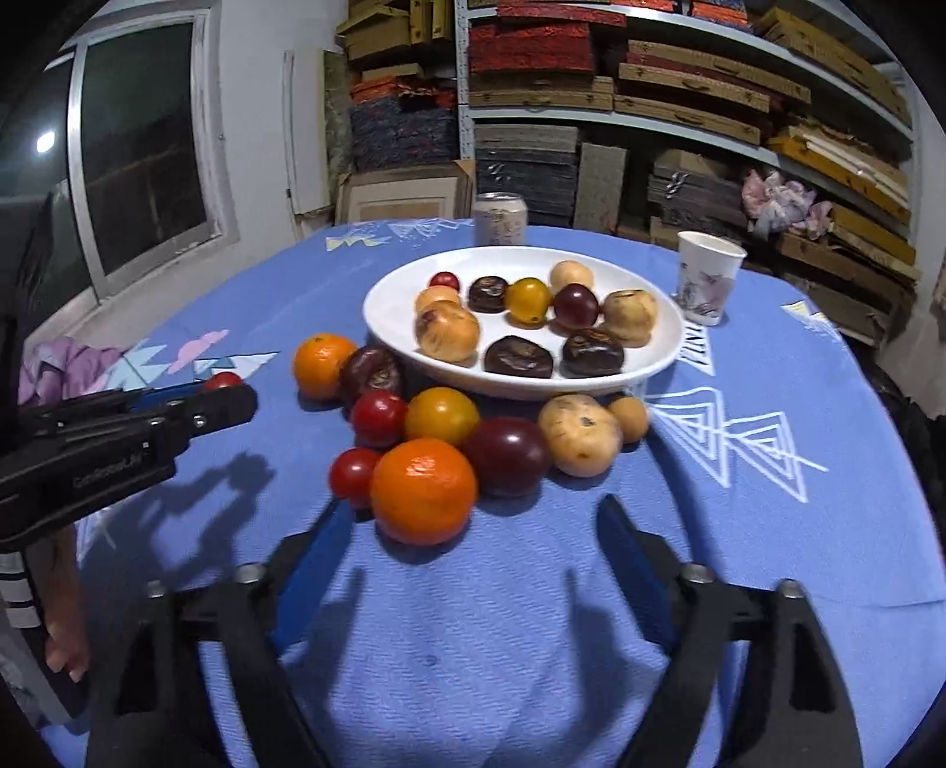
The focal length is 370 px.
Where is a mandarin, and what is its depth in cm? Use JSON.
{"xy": [421, 484], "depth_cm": 13.6}
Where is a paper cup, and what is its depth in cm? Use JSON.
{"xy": [710, 262], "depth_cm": 27.0}
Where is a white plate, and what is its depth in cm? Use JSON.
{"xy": [389, 302], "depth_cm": 29.4}
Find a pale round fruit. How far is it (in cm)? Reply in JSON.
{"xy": [566, 273], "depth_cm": 31.8}
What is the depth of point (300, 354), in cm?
21.8
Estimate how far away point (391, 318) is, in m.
0.28
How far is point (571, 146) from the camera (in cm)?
103.8
